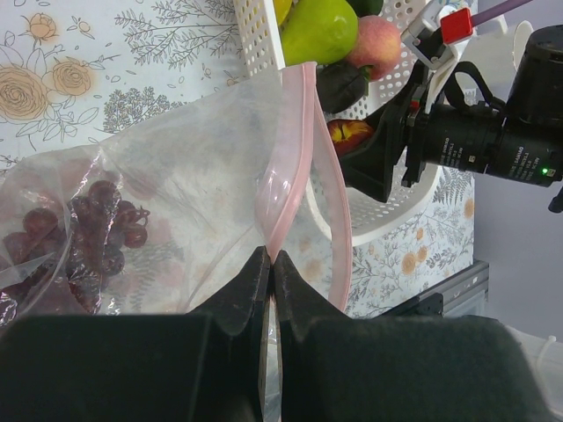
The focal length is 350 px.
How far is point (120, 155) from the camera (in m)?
0.301
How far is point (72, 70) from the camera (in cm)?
27.6
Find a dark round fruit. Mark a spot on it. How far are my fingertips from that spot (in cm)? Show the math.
Where the fingertips would meet: at (271, 256), depth ≈ 14.9 cm
Dark round fruit: at (40, 220), depth ≈ 26.0 cm
Ahead = object depth - fingertip depth = 26.0 - 14.9 = 11.1 cm
Right of the fingertips ≈ -17.8 cm
Down from the fingertips ≈ -1.3 cm
Straight-line distance = √(ahead² + right² + down²) = √(11.1² + (-17.8)² + (-1.3)²) = 21.0 cm
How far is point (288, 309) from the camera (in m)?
0.082
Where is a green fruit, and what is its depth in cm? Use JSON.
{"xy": [319, 34], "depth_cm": 34.6}
